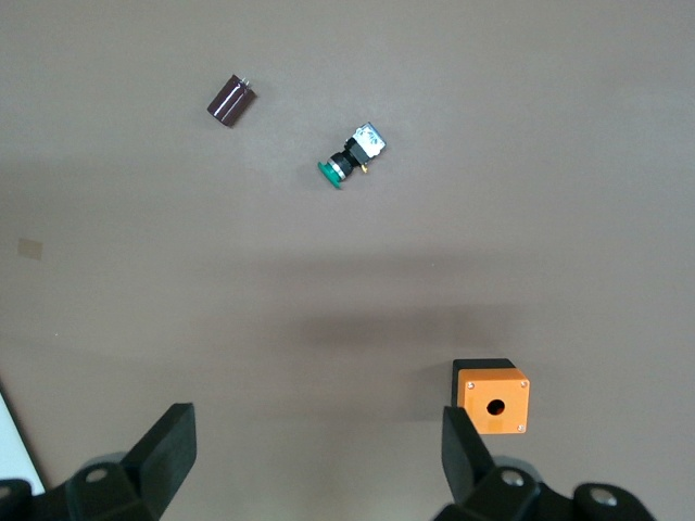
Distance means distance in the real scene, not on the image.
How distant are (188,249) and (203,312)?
0.084 m

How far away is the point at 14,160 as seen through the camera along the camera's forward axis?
1.668 feet

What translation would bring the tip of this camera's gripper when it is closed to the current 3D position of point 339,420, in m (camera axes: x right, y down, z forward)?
(-0.004, 0.158, 0.413)

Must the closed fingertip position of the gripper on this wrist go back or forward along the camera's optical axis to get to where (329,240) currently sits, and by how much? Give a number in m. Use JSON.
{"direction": "forward", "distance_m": 0.365}

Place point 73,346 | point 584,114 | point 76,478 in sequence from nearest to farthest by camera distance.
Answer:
point 76,478
point 584,114
point 73,346

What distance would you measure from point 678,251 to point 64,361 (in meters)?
0.817

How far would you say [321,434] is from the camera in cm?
58.1

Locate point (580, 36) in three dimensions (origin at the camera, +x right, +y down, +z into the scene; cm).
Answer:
(26.8, -26.3, 48.4)

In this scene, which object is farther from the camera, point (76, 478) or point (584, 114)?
point (584, 114)

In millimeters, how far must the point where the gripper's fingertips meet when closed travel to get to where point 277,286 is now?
386

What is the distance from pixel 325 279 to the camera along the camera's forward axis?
0.539m

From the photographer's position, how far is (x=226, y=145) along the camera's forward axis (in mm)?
506

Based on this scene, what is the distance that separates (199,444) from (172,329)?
0.171m

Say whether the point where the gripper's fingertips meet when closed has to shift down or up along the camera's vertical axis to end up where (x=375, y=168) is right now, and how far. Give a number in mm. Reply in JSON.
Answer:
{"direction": "up", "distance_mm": 173}

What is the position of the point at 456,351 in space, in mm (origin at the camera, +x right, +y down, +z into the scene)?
(141, 118, 558)

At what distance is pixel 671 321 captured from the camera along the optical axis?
1.808 ft

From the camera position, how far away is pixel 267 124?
0.502 metres

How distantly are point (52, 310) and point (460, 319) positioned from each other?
0.535 metres

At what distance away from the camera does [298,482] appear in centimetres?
59.5

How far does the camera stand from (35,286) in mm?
539

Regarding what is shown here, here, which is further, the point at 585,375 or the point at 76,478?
the point at 585,375

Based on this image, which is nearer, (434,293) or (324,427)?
(434,293)

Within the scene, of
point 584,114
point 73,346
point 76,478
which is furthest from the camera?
point 73,346

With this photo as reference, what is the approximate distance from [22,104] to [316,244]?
38.7cm

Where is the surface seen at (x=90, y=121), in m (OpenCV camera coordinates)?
(-0.312, -0.170, 0.500)

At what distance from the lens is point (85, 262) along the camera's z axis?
1.748 feet

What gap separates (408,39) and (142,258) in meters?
0.421
